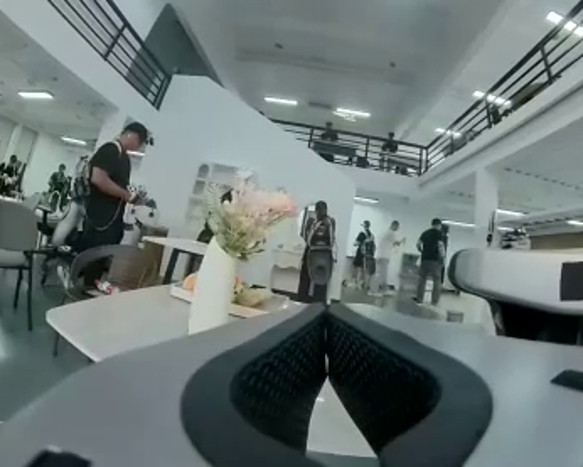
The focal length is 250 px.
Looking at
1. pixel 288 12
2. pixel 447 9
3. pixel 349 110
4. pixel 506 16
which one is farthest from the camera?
pixel 349 110

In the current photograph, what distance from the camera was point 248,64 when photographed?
216.23 inches

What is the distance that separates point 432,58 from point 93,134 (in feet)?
21.84

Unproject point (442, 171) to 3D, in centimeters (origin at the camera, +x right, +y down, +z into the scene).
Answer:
(266.2, -103.6, 391.6)

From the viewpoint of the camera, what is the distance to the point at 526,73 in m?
1.96

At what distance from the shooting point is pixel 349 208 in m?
3.56

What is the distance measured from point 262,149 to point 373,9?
3.22m

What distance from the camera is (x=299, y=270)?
3446 millimetres

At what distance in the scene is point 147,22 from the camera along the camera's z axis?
2.94 m

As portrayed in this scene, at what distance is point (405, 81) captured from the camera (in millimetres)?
4835

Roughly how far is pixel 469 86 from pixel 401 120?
2.03m

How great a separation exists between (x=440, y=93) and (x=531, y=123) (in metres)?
3.11

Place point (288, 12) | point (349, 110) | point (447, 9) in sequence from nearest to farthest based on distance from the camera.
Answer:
point (447, 9), point (288, 12), point (349, 110)

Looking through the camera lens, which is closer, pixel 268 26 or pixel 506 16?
pixel 506 16

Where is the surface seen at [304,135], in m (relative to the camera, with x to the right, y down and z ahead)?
(0.251, -2.118, 5.232)

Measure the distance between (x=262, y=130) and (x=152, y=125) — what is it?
187.8cm

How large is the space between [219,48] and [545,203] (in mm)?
7517

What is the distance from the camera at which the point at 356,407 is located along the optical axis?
0.302ft

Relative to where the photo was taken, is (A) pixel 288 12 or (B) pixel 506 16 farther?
(A) pixel 288 12

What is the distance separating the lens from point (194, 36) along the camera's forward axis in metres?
3.94

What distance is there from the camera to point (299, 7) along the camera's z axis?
11.599ft

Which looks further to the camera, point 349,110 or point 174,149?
point 349,110

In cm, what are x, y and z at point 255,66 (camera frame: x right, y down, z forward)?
(-100.7, -411.5, 548.9)
